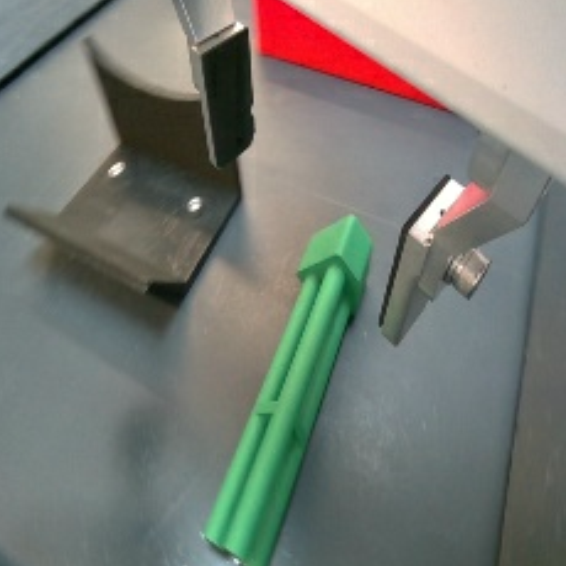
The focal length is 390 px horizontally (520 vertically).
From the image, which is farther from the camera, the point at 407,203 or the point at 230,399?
the point at 407,203

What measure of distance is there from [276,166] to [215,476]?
191 mm

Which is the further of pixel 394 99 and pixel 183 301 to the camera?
pixel 394 99

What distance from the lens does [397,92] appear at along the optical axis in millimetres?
355

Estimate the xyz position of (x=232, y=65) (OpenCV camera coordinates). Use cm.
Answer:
(-1.7, -5.6, 13.4)

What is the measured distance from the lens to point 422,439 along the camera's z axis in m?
0.21

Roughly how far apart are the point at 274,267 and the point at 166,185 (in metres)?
0.10

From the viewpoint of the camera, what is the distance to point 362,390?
22.2cm

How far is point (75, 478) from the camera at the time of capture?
20.6 centimetres

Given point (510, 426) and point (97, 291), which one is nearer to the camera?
point (510, 426)

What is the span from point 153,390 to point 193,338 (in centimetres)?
3.3

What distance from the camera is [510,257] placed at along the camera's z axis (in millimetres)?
261

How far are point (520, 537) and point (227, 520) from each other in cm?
13.4

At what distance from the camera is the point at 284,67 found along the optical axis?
389 mm

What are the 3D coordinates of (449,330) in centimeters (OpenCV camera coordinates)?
(10.4, 2.3, 23.7)

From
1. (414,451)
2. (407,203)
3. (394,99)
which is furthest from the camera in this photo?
(394,99)

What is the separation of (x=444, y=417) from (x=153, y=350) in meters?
0.18

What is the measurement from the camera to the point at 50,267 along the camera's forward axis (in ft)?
0.91

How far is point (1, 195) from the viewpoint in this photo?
0.32m

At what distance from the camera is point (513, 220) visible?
88 millimetres

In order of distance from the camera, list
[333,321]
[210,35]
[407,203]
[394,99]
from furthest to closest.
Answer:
[394,99]
[407,203]
[333,321]
[210,35]

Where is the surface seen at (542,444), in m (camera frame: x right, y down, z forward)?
(0.127, 0.059, 0.183)

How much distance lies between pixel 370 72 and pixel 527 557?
308 millimetres
